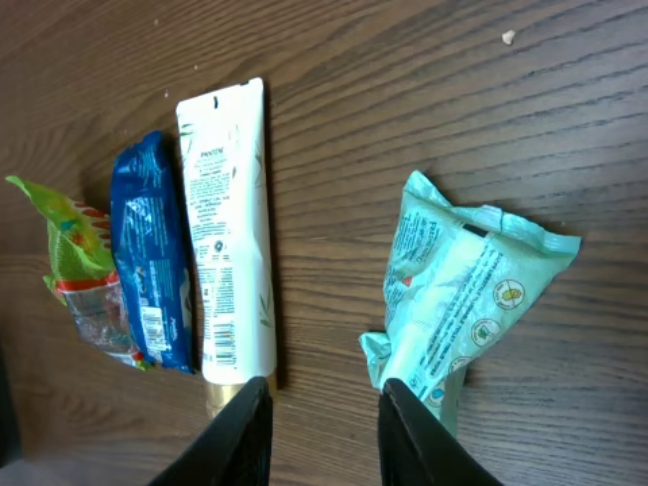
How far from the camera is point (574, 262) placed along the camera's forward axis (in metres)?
0.20

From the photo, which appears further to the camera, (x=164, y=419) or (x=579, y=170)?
(x=164, y=419)

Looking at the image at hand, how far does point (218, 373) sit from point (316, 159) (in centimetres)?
14.5

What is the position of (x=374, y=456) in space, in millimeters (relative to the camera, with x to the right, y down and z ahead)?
(32, 135, 275)

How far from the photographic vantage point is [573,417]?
0.683ft

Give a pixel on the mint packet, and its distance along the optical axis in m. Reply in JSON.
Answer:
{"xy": [469, 304], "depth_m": 0.185}

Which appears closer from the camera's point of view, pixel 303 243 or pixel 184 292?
pixel 303 243

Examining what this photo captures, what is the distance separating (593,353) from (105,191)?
0.38 m

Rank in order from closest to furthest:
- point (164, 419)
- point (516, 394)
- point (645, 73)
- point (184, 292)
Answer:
point (645, 73) < point (516, 394) < point (184, 292) < point (164, 419)

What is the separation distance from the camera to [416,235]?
0.21m

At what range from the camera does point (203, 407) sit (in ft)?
1.19

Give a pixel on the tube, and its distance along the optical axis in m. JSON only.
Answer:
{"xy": [223, 223], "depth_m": 0.269}

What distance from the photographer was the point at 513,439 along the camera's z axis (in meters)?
0.23

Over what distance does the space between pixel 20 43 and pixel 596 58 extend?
50.3 centimetres

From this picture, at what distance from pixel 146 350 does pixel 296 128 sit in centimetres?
21.1

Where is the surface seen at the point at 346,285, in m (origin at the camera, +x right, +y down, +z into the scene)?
(0.014, 0.026, 0.267)

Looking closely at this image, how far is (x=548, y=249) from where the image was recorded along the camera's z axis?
0.595 feet

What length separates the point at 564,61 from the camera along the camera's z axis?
0.19 metres

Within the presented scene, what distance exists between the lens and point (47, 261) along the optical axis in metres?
0.47
